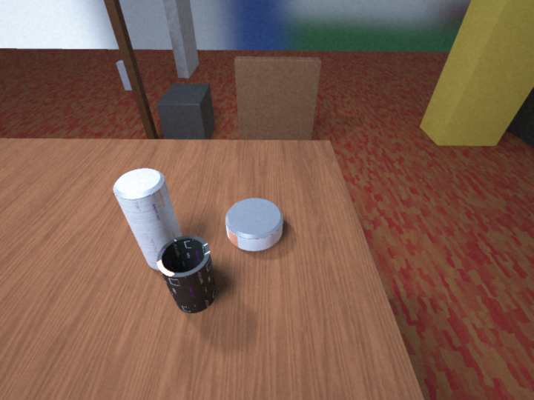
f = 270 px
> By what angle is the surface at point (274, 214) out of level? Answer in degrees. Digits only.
0
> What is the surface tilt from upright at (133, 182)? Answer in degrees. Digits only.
90
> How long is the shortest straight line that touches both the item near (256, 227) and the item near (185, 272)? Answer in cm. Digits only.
6
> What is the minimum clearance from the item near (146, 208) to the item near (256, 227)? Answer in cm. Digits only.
6
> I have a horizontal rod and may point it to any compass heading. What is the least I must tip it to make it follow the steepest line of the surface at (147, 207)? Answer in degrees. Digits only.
90
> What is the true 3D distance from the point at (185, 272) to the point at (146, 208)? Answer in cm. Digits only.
8
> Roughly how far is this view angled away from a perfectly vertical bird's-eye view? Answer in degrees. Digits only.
49
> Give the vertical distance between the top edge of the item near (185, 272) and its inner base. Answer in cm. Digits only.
7
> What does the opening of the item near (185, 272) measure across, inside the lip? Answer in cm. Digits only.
5
